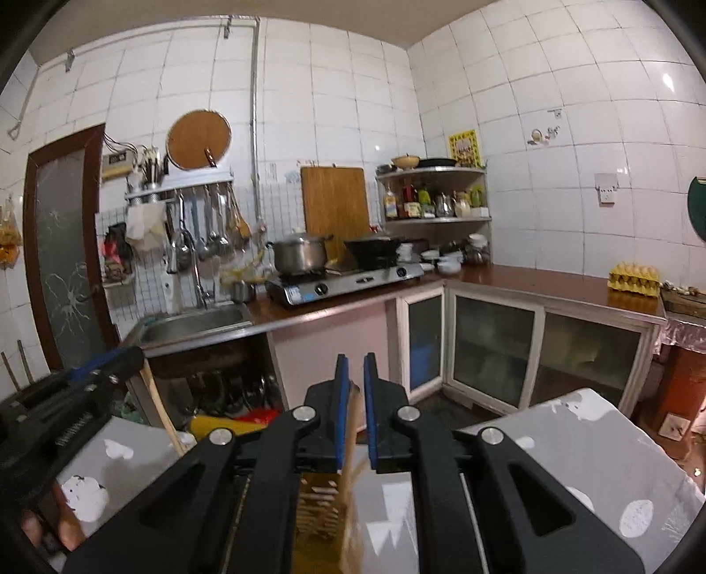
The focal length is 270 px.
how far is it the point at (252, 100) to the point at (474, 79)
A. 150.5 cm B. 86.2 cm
A. 150.5 cm

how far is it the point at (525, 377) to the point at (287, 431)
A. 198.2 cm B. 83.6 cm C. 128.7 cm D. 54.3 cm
C. 128.7 cm

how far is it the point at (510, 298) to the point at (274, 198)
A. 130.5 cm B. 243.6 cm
A. 130.5 cm

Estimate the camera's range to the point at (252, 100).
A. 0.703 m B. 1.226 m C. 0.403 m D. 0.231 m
B. 1.226 m

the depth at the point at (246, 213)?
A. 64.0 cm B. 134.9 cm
B. 134.9 cm

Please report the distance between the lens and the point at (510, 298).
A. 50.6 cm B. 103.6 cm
B. 103.6 cm

